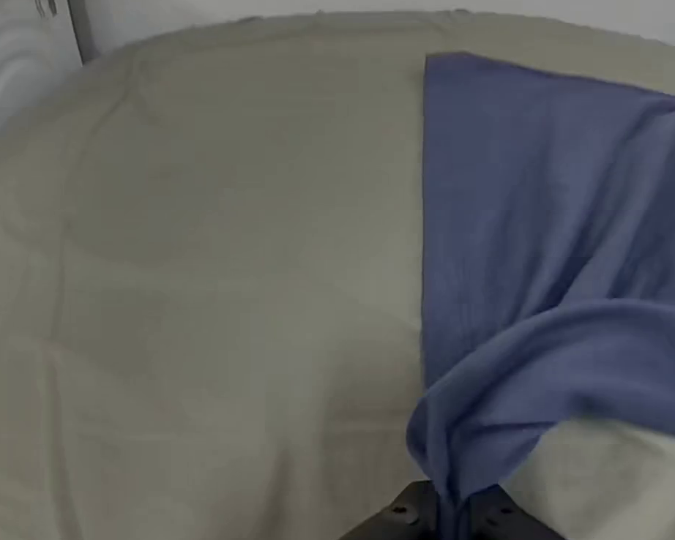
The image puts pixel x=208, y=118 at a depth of thirty-nine centimetres.
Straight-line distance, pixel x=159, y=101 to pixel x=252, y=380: forty-four centimetres.
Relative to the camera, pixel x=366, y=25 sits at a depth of seventy centimetres.
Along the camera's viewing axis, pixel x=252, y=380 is seventeen centimetres out.
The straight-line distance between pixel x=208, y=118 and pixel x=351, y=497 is thirty-seven centimetres.
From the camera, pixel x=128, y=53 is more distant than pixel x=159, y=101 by thirty-eight centimetres.
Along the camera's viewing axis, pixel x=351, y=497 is fourteen centimetres out.
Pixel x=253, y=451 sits fifteen centimetres from the camera.
